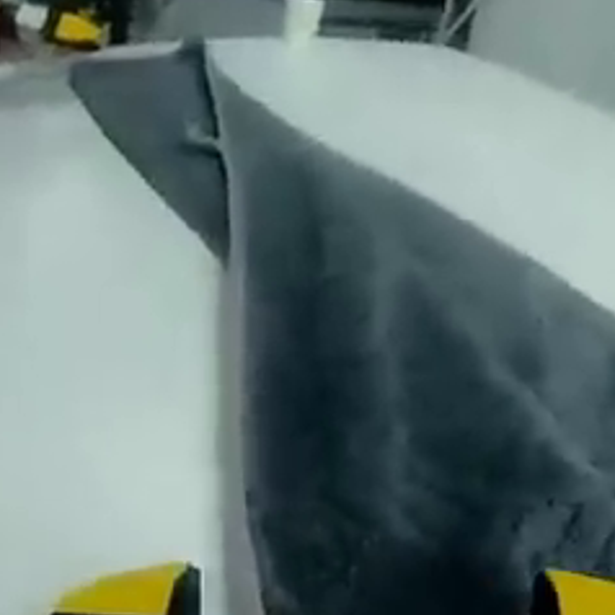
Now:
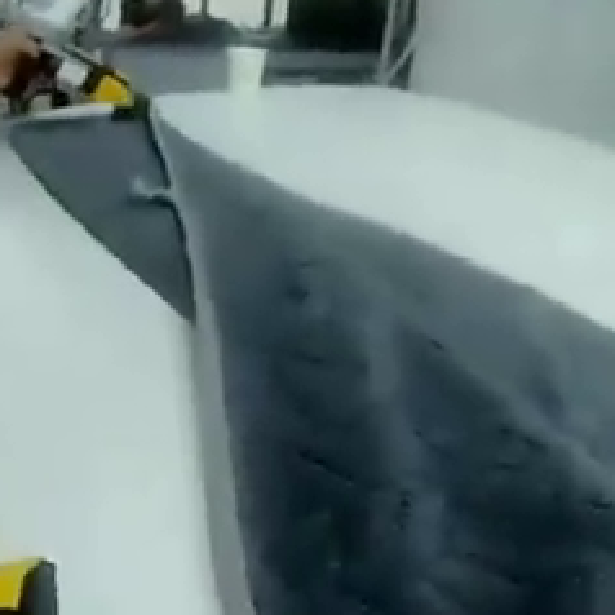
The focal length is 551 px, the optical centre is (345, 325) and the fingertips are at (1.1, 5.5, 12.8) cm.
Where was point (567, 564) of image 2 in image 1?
[504, 501]
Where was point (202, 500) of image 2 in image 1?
[216, 415]
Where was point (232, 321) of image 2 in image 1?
[259, 265]
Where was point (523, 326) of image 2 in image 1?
[523, 297]
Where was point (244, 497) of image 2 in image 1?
[249, 417]
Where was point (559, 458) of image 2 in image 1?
[519, 414]
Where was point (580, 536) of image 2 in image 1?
[520, 480]
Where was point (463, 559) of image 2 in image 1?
[421, 485]
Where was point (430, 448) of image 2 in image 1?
[411, 392]
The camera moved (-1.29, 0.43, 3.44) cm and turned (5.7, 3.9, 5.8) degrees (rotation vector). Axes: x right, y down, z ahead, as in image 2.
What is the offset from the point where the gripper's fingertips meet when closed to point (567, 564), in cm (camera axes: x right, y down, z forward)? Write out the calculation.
Same point in image 1: (504, 501)
Lens distortion: too large to triangulate
Depth by eye ~ 13.7 cm
Right of the camera ~ 6.3 cm
Down from the camera ~ 6.8 cm
Offset = (right, down, depth) - fingertips = (6.3, 6.8, 13.7) - (1.1, 5.5, 12.8) = (5.2, 1.3, 0.9) cm
Would closing now pinch that exact spot? no
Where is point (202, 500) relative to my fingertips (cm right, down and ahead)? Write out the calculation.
Same point in image 1: (216, 415)
Lens distortion: too large to triangulate
Depth by eye ~ 16.1 cm
Right of the camera ~ -4.4 cm
Down from the camera ~ 5.4 cm
Offset = (right, down, depth) - fingertips = (-4.4, 5.4, 16.1) - (1.1, 5.5, 12.8) = (-5.5, -0.1, 3.3) cm
Would closing now pinch that exact spot? no
